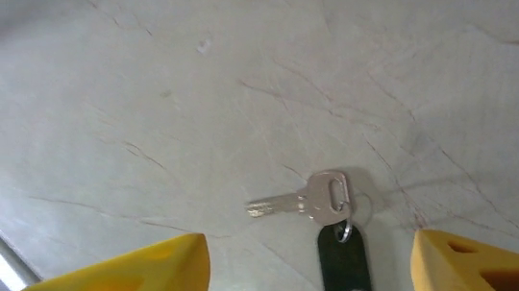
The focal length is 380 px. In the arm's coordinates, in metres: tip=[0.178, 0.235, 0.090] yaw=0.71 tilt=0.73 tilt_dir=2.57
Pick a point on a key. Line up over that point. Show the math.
Key: at (325, 199)
Going straight down, the gripper lands at: (354, 228)
Gap right in the picture ≈ -0.014 m
Gap up in the picture ≈ 0.013 m
Picture right, in the arm's axes = (cos(yaw), sin(yaw)) = (cos(0.71), sin(0.71)) = (0.758, 0.652)
Picture up, in the arm's axes = (-sin(yaw), cos(yaw)) = (-0.652, 0.758)
Move = gap right × picture right + gap up × picture up = -0.014 × (0.758, 0.652) + 0.013 × (-0.652, 0.758) = (-0.019, 0.001) m
Goal = tip + move = (0.178, 0.235) + (-0.019, 0.001) = (0.159, 0.236) m
Length of the move = √((-0.019)² + 0.001²) = 0.019 m
Lined up before the move (within 0.02 m)? 0.019 < 0.02, so yes
